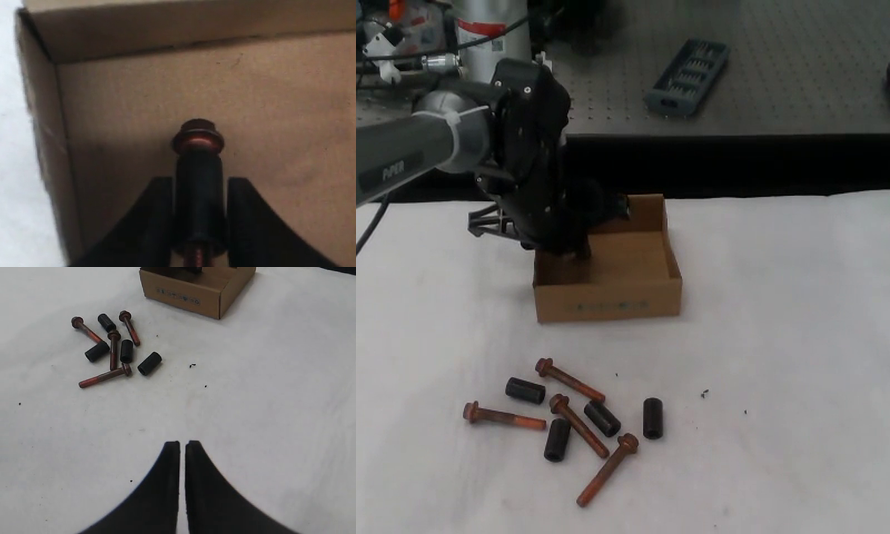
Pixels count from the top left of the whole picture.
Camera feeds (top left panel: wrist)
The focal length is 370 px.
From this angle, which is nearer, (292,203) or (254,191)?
(254,191)

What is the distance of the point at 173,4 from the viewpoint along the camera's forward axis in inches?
4.82

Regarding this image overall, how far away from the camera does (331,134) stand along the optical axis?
0.183 metres

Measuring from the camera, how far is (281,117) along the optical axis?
0.586ft

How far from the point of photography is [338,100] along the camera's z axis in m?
0.186

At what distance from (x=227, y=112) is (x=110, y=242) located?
0.344ft

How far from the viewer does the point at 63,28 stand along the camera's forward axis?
128 millimetres

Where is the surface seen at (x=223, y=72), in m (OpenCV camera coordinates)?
(0.022, -0.029, 0.173)

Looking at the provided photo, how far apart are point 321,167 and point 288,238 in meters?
0.110

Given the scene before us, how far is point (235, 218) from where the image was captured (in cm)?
10.0

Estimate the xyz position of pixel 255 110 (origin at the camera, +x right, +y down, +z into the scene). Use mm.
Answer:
(37, -11, 176)

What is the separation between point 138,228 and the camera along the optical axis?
8.6cm

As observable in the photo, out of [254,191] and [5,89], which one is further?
[5,89]

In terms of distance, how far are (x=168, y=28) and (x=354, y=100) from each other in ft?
0.355

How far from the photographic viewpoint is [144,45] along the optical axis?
0.532 ft

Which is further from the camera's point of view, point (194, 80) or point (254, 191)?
point (194, 80)

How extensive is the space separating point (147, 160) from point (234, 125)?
44 mm
